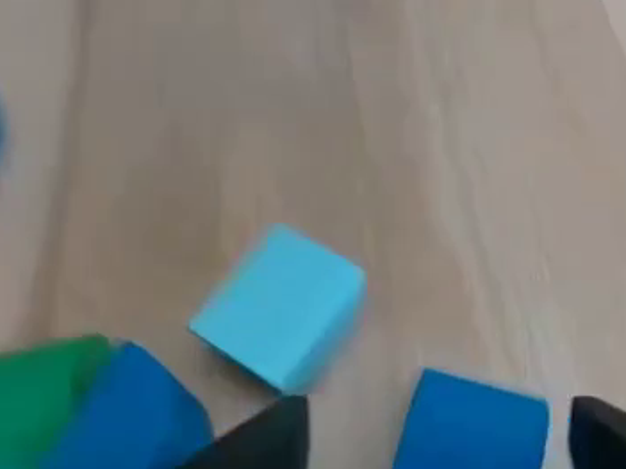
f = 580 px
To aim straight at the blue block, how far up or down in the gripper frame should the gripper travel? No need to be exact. 2 centimetres down
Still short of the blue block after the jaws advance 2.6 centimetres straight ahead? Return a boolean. false
